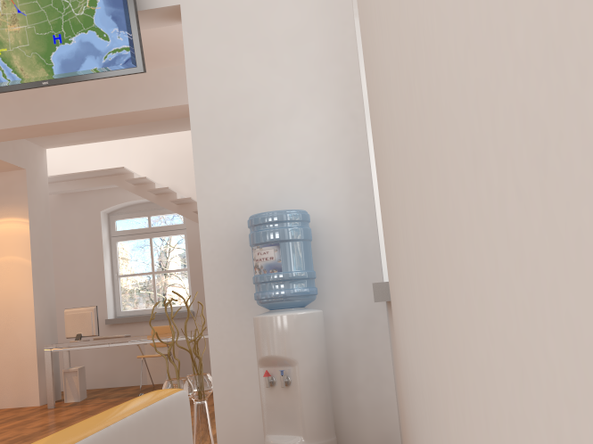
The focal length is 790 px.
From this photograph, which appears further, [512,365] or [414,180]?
[414,180]

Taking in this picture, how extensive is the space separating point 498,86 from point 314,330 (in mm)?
4201

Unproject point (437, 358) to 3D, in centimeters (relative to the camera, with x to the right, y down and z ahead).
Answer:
(17, 17, 99)

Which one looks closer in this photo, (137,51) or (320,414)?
(320,414)

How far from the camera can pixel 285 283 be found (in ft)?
14.9

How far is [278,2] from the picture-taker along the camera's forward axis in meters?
5.15

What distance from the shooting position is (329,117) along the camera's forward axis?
199 inches

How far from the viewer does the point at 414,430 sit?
7.11 feet

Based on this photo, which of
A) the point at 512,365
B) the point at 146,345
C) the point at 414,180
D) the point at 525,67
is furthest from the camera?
the point at 146,345

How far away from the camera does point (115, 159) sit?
11.8 metres

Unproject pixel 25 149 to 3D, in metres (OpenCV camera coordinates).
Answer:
(-3.49, -0.94, 9.97)

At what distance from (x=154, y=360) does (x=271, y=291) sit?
290 inches

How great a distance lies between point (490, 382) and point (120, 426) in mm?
1835

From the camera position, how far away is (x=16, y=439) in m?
6.74

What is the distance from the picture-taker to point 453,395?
2.70ft

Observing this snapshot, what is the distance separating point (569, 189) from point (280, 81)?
4.90 m

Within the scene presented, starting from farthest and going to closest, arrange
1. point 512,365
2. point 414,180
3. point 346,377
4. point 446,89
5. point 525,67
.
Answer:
1. point 346,377
2. point 414,180
3. point 446,89
4. point 512,365
5. point 525,67

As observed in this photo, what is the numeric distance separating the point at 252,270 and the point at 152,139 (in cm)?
722

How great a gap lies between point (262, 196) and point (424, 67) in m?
4.31

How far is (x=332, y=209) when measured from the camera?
4.98m

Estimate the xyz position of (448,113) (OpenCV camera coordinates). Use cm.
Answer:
(11, -8, 59)

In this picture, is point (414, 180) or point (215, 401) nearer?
point (414, 180)

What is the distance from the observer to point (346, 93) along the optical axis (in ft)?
16.6
